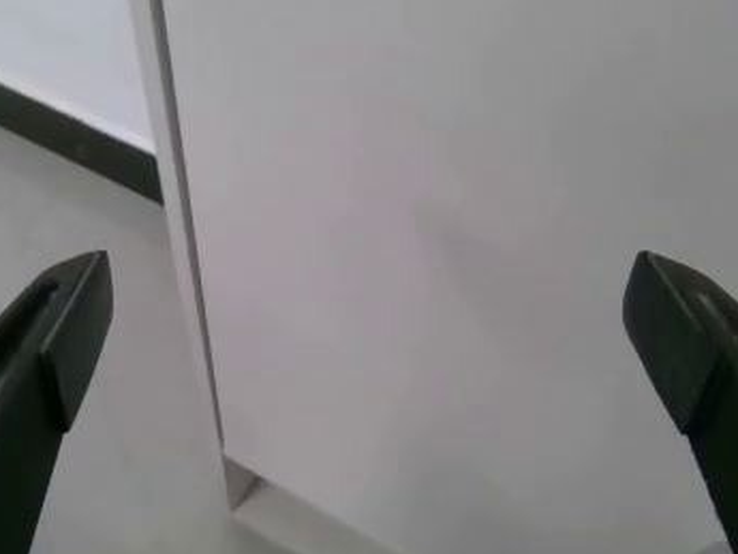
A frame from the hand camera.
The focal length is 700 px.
Which is farther out, point (724, 105) or point (152, 302)? point (152, 302)
Give the depth of point (589, 3) relative to the camera. Answer in millimeters. 183
Estimate how far from the lens point (238, 270) is. Answer in millimeters. 339
Which of the two, point (360, 234) or point (458, 122), is further from the camera? point (360, 234)
depth from camera for point (505, 116)
Answer in millimeters. 215
How far would I have to move to get from point (360, 234) to point (238, 270) in a straight line (millimeters)? 85
